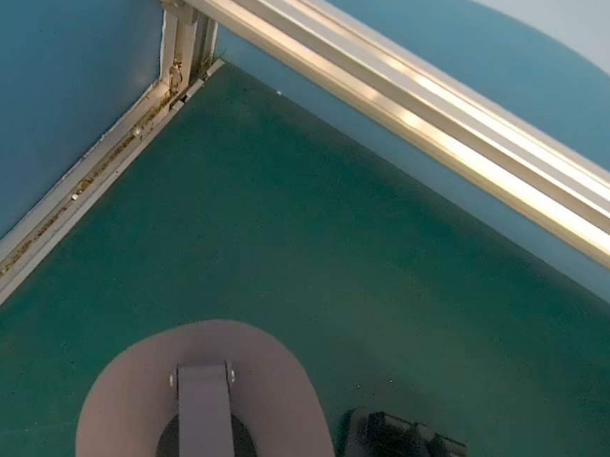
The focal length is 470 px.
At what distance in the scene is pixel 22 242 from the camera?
0.266 meters

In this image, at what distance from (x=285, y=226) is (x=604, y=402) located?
0.769ft

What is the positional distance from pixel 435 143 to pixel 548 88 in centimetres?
6.7

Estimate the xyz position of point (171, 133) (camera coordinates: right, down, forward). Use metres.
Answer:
(-0.100, -0.064, 0.337)

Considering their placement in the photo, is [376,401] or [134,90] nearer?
[376,401]

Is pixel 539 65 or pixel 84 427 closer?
pixel 84 427

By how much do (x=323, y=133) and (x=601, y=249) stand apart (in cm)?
18.6

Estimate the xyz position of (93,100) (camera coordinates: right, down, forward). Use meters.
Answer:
(-0.145, -0.081, 0.304)

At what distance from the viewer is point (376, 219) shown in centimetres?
36.0

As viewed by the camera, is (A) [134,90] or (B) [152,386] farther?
(A) [134,90]

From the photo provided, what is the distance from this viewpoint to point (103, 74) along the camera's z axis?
1.002 ft

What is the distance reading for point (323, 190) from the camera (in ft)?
1.171

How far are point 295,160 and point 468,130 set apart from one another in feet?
0.387

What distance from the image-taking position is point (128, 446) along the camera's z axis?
13.9 cm

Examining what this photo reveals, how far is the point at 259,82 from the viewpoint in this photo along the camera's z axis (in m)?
0.377

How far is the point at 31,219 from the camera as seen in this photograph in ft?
0.906

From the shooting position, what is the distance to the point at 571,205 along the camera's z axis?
11.88 inches

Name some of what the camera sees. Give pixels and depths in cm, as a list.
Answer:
- corner stand (126, 453): 13.8 cm
- rail (492, 140): 29.8 cm
